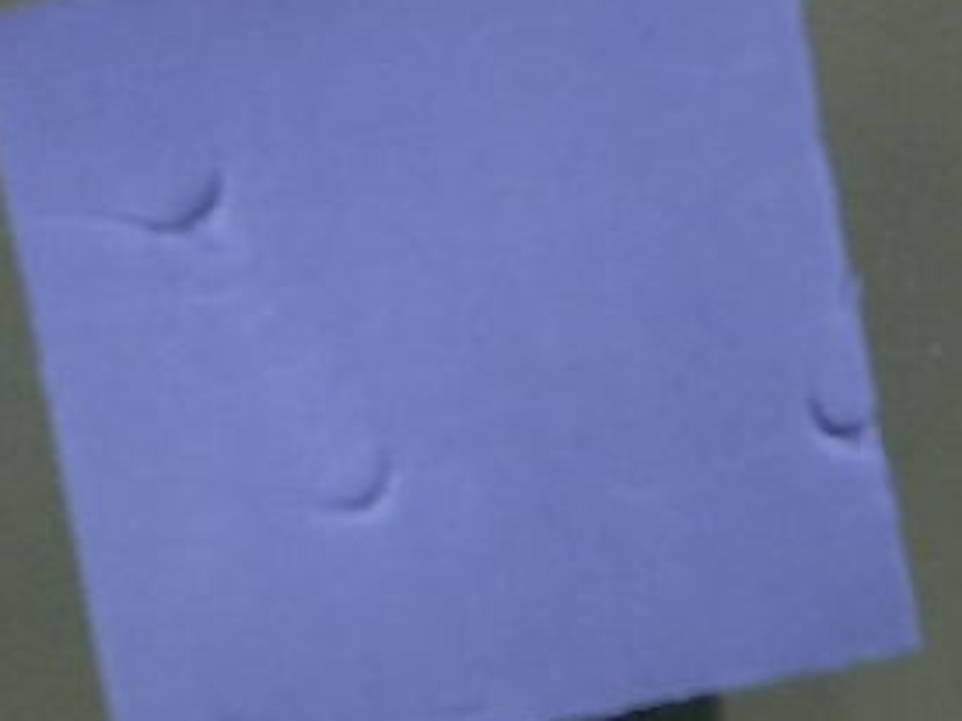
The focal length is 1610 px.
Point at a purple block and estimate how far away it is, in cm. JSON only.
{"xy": [446, 306], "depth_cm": 12.0}
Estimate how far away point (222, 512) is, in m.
0.120
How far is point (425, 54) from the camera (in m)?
0.119
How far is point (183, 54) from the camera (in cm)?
11.9
